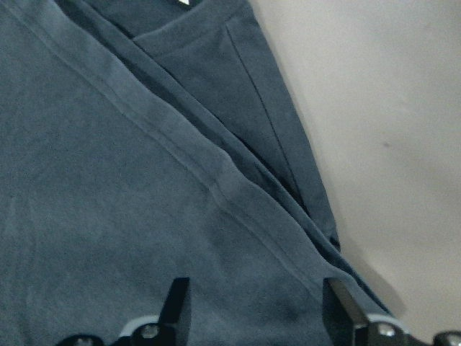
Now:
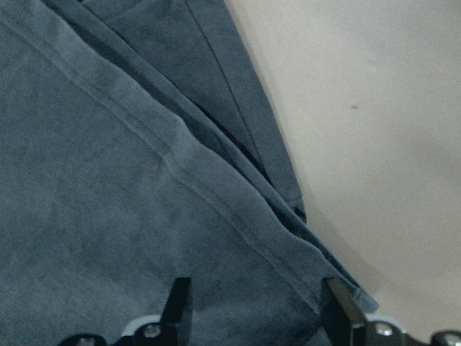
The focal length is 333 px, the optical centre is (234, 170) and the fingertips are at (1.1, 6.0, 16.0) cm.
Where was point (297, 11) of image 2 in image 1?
[334, 53]
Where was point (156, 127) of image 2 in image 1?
[203, 161]
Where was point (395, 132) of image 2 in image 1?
[424, 170]
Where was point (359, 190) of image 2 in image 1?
[392, 224]
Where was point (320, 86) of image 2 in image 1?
[355, 124]
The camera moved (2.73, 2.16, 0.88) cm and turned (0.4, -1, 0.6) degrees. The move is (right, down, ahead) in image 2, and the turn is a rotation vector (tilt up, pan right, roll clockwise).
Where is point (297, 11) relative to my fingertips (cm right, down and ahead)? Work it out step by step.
In image 1: (334, 53)
Lens distortion: small
With the camera's turn undone = (334, 53) rotated by (-0.4, 1, -0.6) degrees = (339, 54)
Shift in y = 54 - 11 = 43 px
Pixels from centre = 54 - 170 = -116 px
Depth = (focal length * move down - pixels from centre * move ahead) / shift = (333 * 2.16 - (-116) * 0.88) / 43 = (719.28 - (-102.08)) / 43 = 821.36 / 43 = 19.1 cm
Right of the camera = (x - centre x) * depth / focal length = (297 - 234) * 19.1 / 333 = 3.6 cm
Down from the camera = (y - centre y) * depth / focal length = (11 - 170) * 19.1 / 333 = -9.1 cm
Offset = (right, down, depth) - fingertips = (3.6, -9.1, 19.1) - (1.1, 6.0, 16.0) = (2.5, -15.1, 3.1) cm
Is that point where the fingertips would close? no
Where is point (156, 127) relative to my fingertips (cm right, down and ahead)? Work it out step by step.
In image 1: (203, 161)
Lens distortion: small
With the camera's turn undone = (203, 161) rotated by (-0.4, 1, -0.6) degrees = (209, 164)
Shift in x = 209 - 156 = 53 px
Pixels from centre = 209 - 234 = -25 px
Depth = (focal length * move right - pixels from centre * move ahead) / shift = (333 * 2.73 - (-25) * 0.88) / 53 = (909.09 - (-22)) / 53 = 931.09 / 53 = 17.6 cm
Right of the camera = (x - centre x) * depth / focal length = (156 - 234) * 17.6 / 333 = -4.1 cm
Down from the camera = (y - centre y) * depth / focal length = (127 - 170) * 17.6 / 333 = -2.3 cm
Offset = (right, down, depth) - fingertips = (-4.1, -2.3, 17.6) - (1.1, 6.0, 16.0) = (-5.2, -8.3, 1.6) cm
Is that point where the fingertips would close? no
